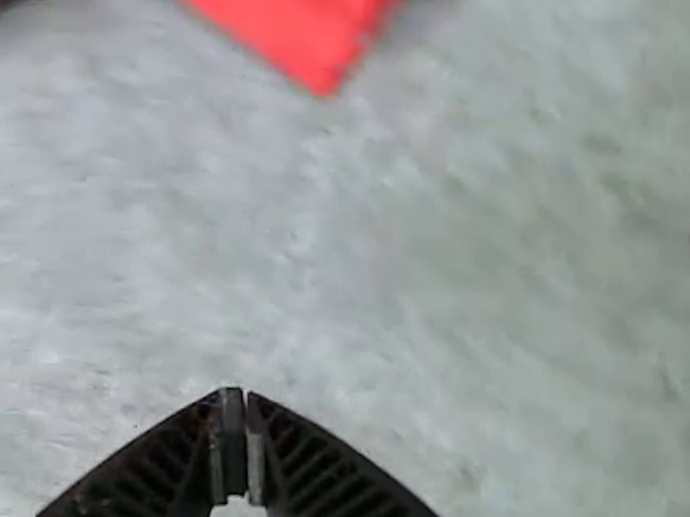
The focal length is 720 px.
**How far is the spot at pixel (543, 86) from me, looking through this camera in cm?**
22 cm.

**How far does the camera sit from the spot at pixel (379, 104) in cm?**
22 cm.

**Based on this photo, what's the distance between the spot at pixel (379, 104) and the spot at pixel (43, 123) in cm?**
10 cm.

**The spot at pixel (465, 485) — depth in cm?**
25 cm.

